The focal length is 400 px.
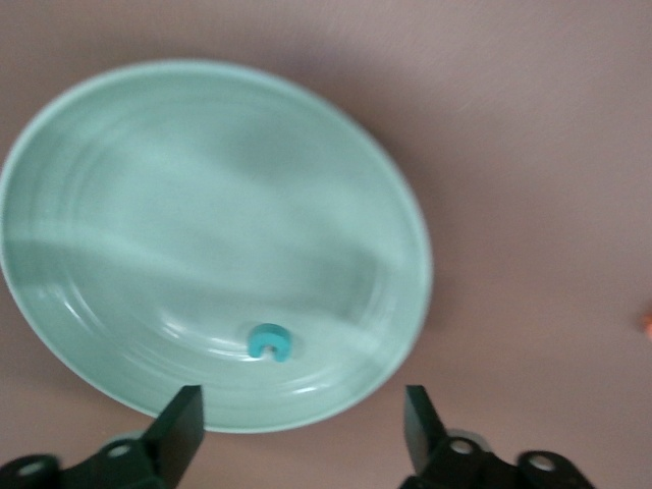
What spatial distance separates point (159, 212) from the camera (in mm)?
187

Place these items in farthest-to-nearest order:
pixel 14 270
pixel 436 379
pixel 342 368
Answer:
pixel 436 379 → pixel 342 368 → pixel 14 270

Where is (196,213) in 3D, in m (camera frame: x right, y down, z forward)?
(-0.063, -0.017, 0.187)

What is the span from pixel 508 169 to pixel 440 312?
0.276 feet

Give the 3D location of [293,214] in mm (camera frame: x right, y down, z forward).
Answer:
(-17, -16, 187)

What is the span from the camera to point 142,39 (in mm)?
159

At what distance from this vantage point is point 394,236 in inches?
7.14

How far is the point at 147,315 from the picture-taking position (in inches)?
8.38

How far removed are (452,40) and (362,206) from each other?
0.254 feet

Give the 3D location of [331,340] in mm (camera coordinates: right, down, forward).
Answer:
(1, 51, 218)

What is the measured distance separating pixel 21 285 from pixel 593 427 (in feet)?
1.138

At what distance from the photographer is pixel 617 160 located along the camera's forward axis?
181 mm

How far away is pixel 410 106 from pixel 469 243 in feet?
0.249

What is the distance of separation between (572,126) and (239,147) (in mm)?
147

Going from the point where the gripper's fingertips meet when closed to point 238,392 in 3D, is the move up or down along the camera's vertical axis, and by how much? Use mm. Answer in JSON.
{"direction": "down", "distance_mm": 22}

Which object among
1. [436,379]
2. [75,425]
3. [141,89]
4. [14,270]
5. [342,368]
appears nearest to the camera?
[141,89]

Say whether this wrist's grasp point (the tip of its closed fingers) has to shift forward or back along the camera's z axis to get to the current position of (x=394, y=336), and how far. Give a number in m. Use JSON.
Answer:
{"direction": "forward", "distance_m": 0.035}

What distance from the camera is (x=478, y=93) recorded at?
168 mm

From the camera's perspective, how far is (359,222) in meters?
0.187

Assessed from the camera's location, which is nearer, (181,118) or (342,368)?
(181,118)

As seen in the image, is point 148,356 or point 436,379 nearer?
point 148,356

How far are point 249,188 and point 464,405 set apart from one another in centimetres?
19.3

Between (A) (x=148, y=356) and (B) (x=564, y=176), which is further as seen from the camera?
(A) (x=148, y=356)

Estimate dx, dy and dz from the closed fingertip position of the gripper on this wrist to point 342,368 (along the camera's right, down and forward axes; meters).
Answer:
(0.018, 0.004, 0.055)

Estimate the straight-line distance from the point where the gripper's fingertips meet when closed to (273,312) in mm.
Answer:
60

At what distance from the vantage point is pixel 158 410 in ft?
0.719

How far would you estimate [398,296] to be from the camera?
19.3 centimetres
